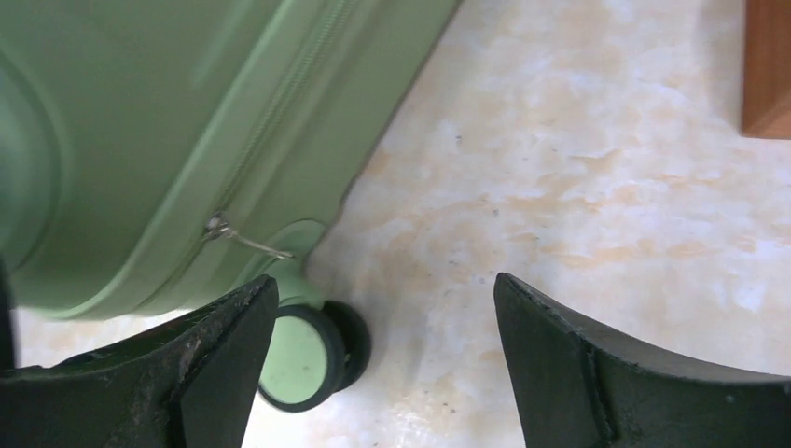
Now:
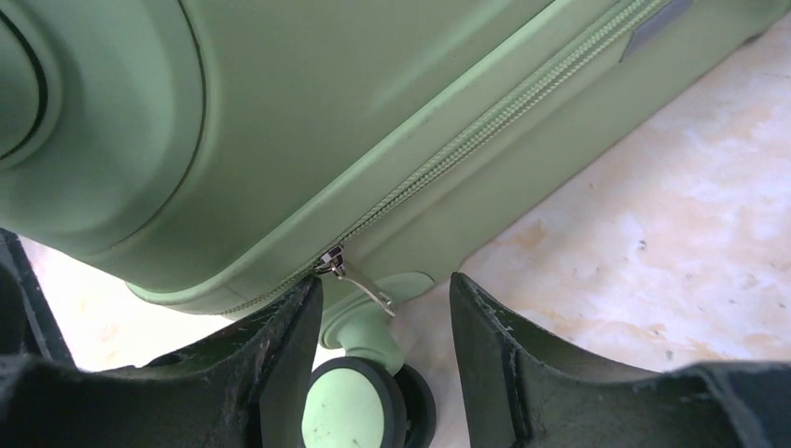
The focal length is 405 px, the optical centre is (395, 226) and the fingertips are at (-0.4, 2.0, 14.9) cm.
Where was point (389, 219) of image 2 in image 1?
[254, 175]
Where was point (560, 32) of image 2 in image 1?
out of view
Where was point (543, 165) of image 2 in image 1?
[362, 100]
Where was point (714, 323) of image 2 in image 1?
[517, 179]
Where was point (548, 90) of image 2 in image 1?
[335, 30]
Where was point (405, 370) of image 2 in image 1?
[331, 304]
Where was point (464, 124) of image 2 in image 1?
[278, 81]
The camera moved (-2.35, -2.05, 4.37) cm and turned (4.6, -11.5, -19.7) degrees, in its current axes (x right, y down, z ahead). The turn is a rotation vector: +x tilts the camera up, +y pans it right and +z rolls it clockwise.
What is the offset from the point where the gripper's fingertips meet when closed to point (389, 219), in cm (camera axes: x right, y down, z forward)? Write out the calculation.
In image 1: (254, 175)
Lens distortion: small
Corrected for the turn = (254, 175) rotated by (-4.6, 11.5, 19.7) degrees = (358, 180)
Parallax in y = 180 - 219 = -39 px
Pixels from centre = 180 - 226 = -46 px
Depth = (focal length * move down - pixels from centre * move ahead) / parallax = (405 * (-2.05) - (-46) * 4.37) / (-39) = (-830.25 - (-201.02)) / (-39) = -629.23 / (-39) = 16.1 cm
Right of the camera = (x - centre x) * depth / focal length = (389 - 395) * 16.1 / 405 = -0.2 cm
Down from the camera = (y - centre y) * depth / focal length = (219 - 226) * 16.1 / 405 = -0.3 cm
From the fingertips = (right, down, depth) - fingertips = (-0.2, -0.3, 16.1) - (-0.4, 2.0, 14.9) = (0.2, -2.3, 1.2) cm
Between the fingers? no
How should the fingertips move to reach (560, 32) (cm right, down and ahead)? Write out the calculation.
In image 1: out of view, so can't triangulate
Estimated depth ~ 13.5 cm
Right of the camera = (x - centre x) * depth / focal length = (560 - 395) * 13.5 / 405 = 5.5 cm
Down from the camera = (y - centre y) * depth / focal length = (32 - 226) * 13.5 / 405 = -6.5 cm
From the fingertips = (right, down, depth) - fingertips = (5.5, -6.5, 13.5) - (-0.4, 2.0, 14.9) = (5.9, -8.5, -1.4) cm
Between the fingers? no
